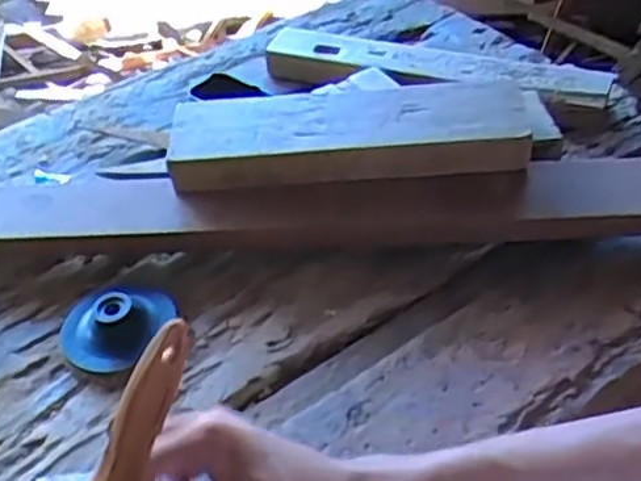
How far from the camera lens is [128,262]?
670mm

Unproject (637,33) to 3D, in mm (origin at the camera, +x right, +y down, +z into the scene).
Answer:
(805, -525, 2053)

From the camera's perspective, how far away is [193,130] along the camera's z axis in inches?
25.54

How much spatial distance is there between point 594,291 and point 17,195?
0.491 m

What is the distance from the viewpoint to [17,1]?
2.261 m

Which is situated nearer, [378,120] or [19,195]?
[378,120]

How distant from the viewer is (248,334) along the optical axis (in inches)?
23.54

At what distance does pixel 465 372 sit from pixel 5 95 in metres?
1.414

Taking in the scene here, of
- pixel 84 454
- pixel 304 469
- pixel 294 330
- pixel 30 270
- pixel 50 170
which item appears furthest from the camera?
pixel 50 170

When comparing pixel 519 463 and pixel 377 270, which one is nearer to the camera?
pixel 519 463

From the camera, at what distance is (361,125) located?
24.83 inches

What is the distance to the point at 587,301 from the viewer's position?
23.40 inches

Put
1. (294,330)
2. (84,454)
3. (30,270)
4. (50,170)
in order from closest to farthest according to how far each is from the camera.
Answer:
(84,454), (294,330), (30,270), (50,170)

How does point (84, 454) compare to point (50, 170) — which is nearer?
point (84, 454)

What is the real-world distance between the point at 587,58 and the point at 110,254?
1.672m

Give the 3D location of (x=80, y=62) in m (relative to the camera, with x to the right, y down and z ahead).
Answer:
(-0.593, -0.441, 1.956)

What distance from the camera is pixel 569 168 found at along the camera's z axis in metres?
0.636

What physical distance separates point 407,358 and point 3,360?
304 mm

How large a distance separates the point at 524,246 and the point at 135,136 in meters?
0.382

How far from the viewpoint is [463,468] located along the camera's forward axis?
417mm

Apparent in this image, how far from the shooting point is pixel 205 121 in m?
0.662

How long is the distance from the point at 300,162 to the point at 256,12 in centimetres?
220.8

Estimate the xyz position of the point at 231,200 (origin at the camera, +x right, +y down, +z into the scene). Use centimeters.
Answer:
(-7.2, -3.3, 64.6)
